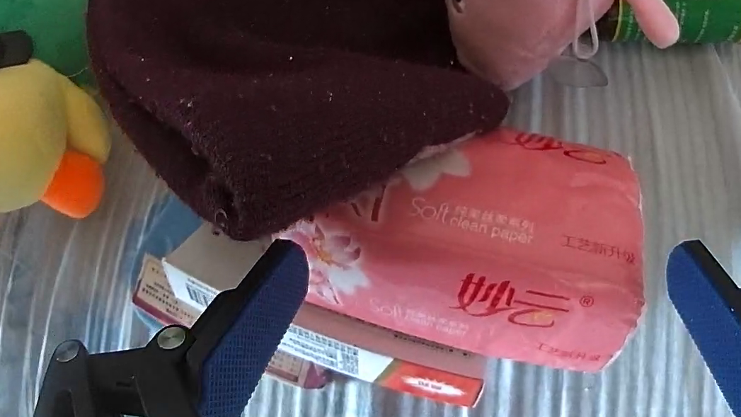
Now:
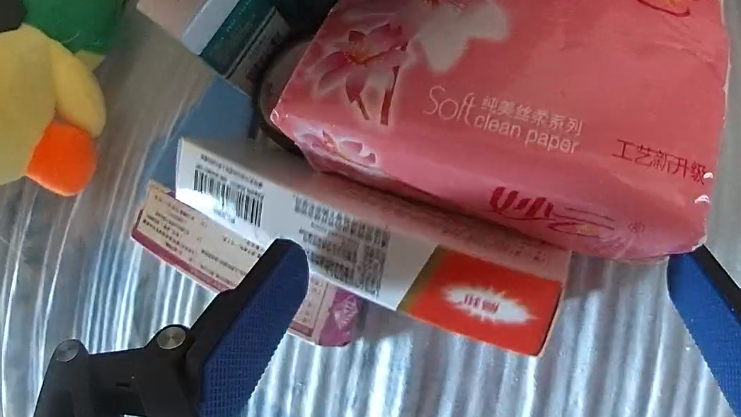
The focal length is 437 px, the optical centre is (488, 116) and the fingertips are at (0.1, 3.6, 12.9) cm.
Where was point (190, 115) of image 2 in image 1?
[162, 212]
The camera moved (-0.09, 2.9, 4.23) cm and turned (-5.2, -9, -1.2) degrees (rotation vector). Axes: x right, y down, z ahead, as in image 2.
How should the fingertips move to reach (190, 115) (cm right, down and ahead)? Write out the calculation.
In image 1: (162, 212)
Lens distortion: too large to triangulate
Depth by eye ≈ 17.6 cm
Right of the camera ≈ -14.5 cm
Down from the camera ≈ -0.1 cm
Offset = (right, down, depth) - fingertips = (-14.5, -0.1, 17.6) - (0.1, 3.6, 12.9) = (-14.6, -3.7, 4.7) cm
If I closed now, would that point be between the fingertips? no
